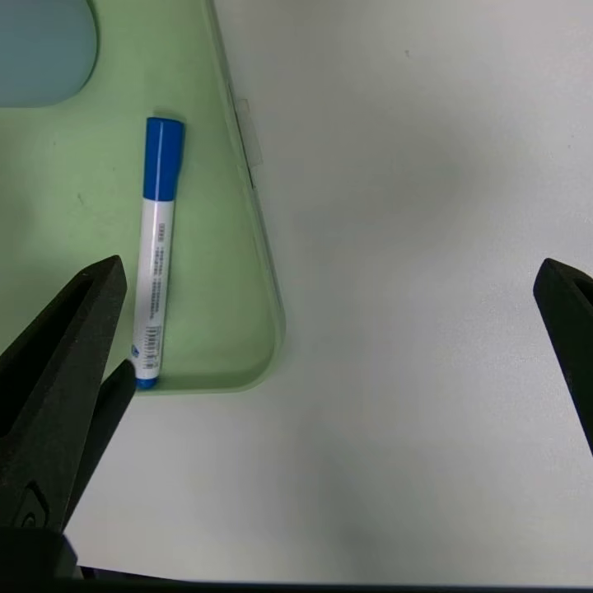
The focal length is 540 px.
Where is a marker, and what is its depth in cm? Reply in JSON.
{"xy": [165, 130], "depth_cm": 24.9}
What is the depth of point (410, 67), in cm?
21.7
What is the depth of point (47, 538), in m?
0.057
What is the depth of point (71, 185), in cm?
29.7
